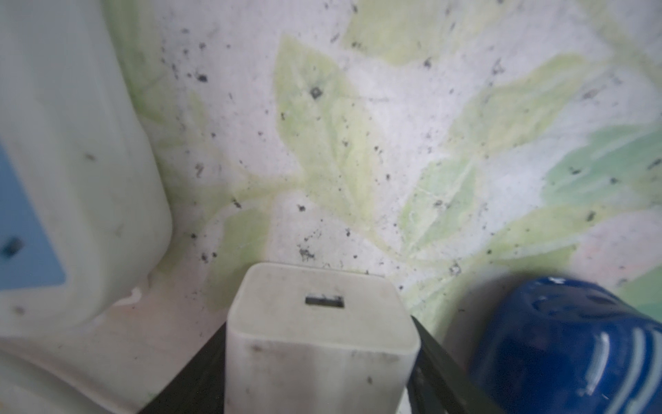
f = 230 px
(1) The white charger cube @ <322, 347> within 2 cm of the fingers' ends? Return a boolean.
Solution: false
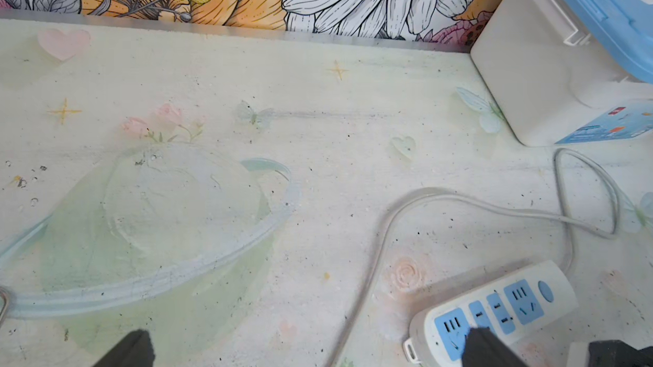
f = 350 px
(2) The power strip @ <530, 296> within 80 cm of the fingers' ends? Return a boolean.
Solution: true
